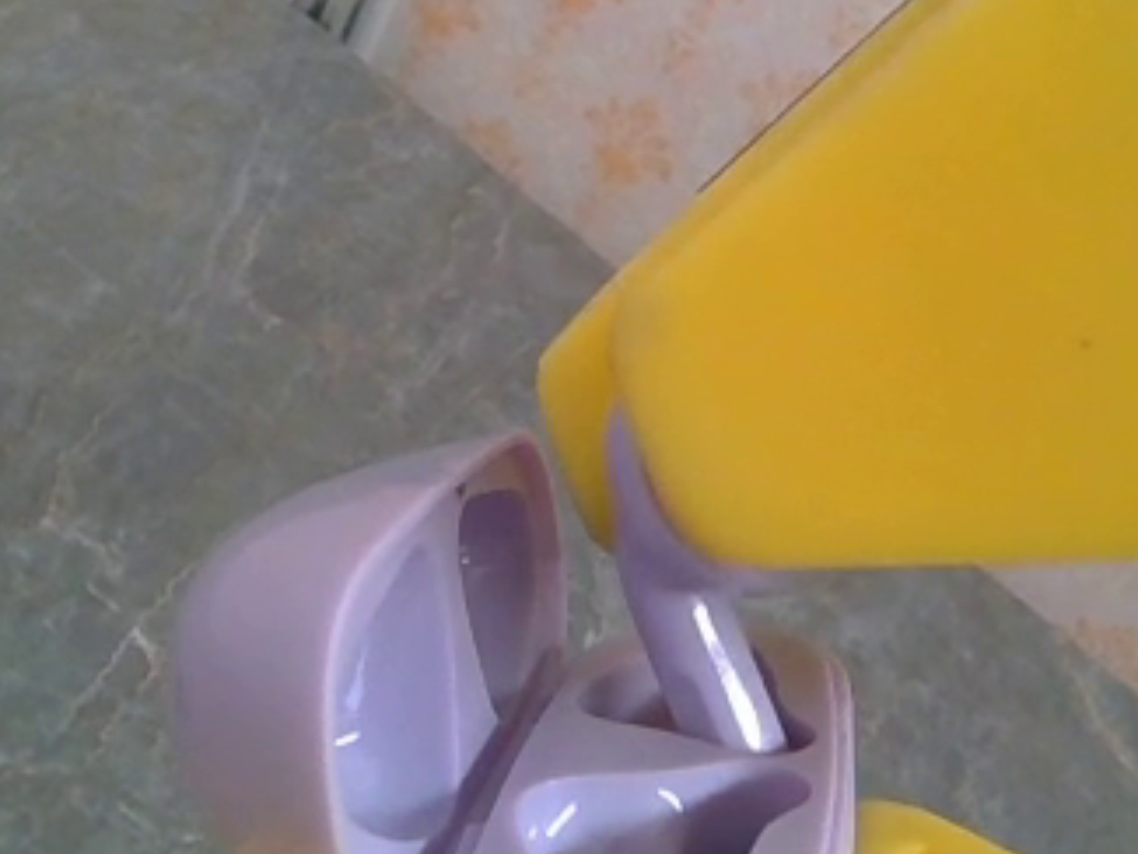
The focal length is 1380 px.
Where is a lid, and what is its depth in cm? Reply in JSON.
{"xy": [397, 568], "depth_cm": 7.4}
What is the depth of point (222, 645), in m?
0.068
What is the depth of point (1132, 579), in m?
0.654
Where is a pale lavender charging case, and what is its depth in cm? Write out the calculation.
Location: (407, 761)
Endpoints: (215, 822), (852, 822)
Apparent size = 852 - 215 = 637 px
Actual size ≈ 3.4 cm
Distance = focal length × actual size / apparent size = 1380 × 3.4 / 637 = 7.4 cm
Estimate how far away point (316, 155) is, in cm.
62.8
